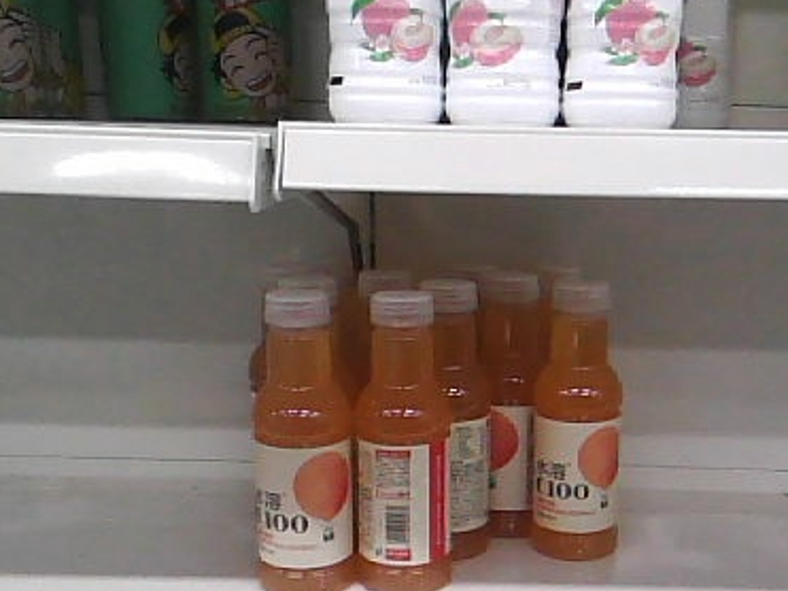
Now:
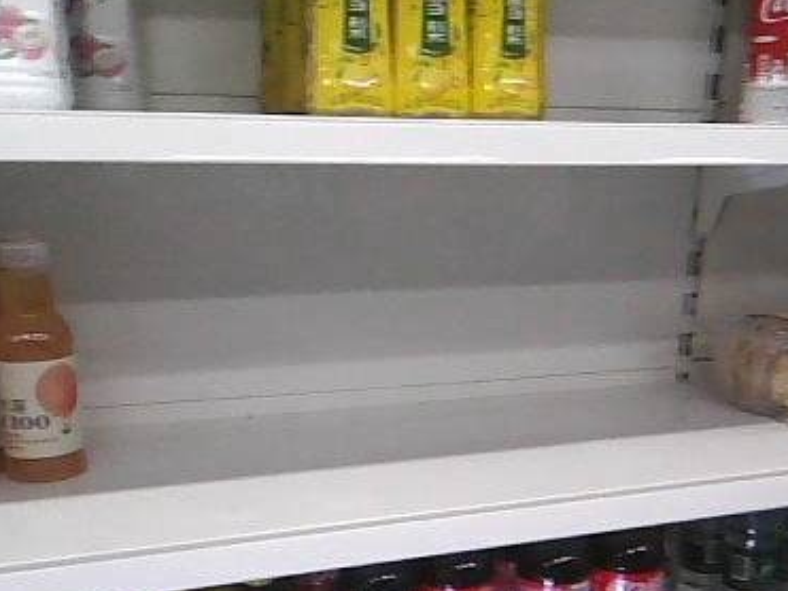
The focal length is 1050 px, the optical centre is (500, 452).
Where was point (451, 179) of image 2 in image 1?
out of view
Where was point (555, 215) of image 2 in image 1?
out of view
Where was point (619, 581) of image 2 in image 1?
out of view
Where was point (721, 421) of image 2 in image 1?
out of view
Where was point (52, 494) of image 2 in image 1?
[583, 579]
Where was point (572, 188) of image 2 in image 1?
out of view
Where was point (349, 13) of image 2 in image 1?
out of view
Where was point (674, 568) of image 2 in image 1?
out of view
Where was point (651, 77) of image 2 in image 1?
out of view
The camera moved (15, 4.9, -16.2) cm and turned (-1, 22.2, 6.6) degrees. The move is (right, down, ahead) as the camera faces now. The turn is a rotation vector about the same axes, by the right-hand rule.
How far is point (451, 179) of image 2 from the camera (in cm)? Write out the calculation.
In image 1: out of view, so can't triangulate
Depth ≈ 108.3 cm
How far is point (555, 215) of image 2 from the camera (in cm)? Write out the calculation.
In image 1: out of view, so can't triangulate
Depth ≈ 114.9 cm
